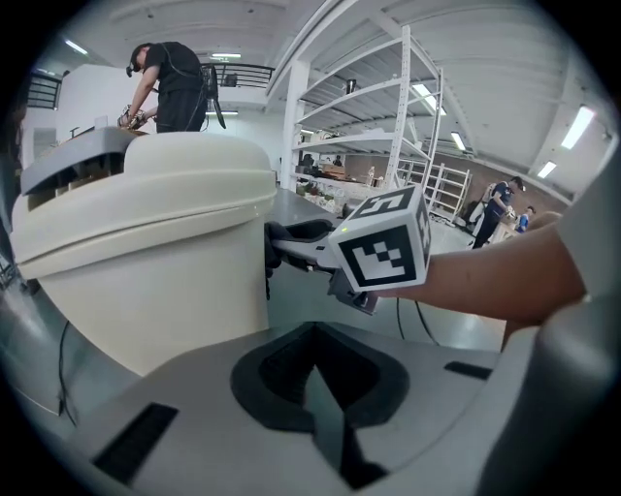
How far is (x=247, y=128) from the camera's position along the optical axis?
4026 mm

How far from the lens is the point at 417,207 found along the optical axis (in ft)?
0.278

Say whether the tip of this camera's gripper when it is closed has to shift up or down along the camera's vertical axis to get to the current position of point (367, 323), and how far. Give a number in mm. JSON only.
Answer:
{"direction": "down", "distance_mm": 188}

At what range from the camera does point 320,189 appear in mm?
2439

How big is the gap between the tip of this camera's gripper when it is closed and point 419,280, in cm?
8.1

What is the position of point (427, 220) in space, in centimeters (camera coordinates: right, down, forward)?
(10.2, -2.6, 10.9)

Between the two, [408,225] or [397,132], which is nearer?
[408,225]

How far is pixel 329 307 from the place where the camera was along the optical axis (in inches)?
18.84

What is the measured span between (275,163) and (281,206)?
4.730 m

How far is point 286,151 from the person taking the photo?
2.191 m

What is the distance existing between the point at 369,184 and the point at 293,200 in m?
0.963

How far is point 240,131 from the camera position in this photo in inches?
156.42

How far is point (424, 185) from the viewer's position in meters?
1.087

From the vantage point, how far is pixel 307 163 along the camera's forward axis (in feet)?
12.629

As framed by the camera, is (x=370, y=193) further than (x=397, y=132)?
Yes

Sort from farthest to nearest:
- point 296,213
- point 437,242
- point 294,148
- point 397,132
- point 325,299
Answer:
point 437,242 > point 294,148 > point 296,213 > point 397,132 > point 325,299

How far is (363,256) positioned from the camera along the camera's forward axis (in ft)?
0.340

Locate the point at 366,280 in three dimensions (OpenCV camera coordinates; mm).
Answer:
(45, 26, 116)

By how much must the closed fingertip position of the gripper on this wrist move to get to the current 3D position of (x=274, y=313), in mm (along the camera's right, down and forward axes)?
(-129, 150, 324)

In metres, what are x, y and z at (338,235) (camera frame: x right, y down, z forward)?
(0.019, -0.010, 0.105)

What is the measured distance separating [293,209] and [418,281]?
144.6 cm

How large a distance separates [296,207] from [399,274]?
151.1cm

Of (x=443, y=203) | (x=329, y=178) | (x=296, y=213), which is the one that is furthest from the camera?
(x=443, y=203)

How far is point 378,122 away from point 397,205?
2145 millimetres

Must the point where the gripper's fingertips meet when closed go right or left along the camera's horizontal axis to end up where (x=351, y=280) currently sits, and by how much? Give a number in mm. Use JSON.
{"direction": "right", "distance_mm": 26}

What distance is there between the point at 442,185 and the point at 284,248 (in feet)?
20.620

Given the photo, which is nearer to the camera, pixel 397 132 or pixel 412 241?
pixel 412 241
